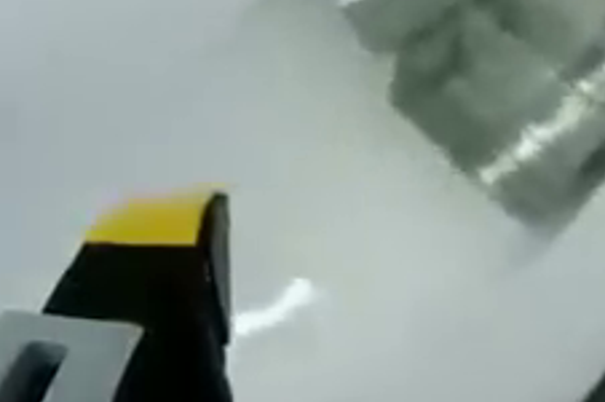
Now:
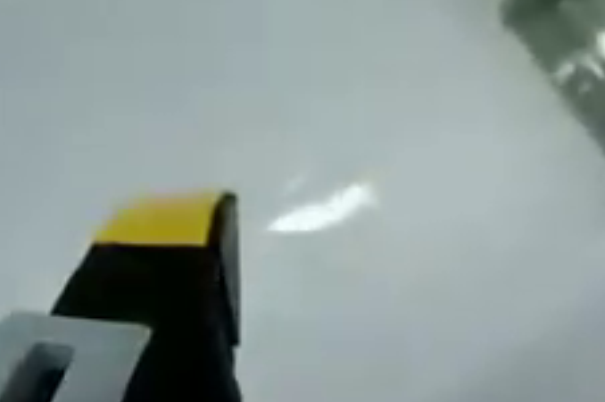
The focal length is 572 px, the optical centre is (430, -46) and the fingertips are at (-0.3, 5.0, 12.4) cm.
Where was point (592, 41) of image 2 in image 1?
[479, 112]
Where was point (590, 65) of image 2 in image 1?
[478, 134]
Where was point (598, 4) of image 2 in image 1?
[479, 78]
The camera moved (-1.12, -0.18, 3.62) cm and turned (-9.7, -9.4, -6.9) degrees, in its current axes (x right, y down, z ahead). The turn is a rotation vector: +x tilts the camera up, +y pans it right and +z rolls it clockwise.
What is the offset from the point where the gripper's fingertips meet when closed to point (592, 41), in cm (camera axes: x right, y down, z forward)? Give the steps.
Match in image 1: (479, 112)
Lens distortion: too large to triangulate
Estimated depth ≈ 25.9 cm
Right of the camera ≈ 7.6 cm
Down from the camera ≈ 4.1 cm
Offset = (right, down, depth) − fingertips = (7.6, 4.1, 25.9) − (-0.3, 5.0, 12.4) = (7.9, -0.9, 13.5) cm
Would the fingertips close on that exact spot? no
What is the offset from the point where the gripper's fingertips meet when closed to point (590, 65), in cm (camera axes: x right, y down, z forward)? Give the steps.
Match in image 1: (478, 134)
Lens distortion: too large to triangulate
Estimated depth ≈ 25.7 cm
Right of the camera ≈ 7.5 cm
Down from the camera ≈ 5.2 cm
Offset = (right, down, depth) − fingertips = (7.5, 5.2, 25.7) − (-0.3, 5.0, 12.4) = (7.8, 0.2, 13.3) cm
Would the fingertips close on that exact spot? no
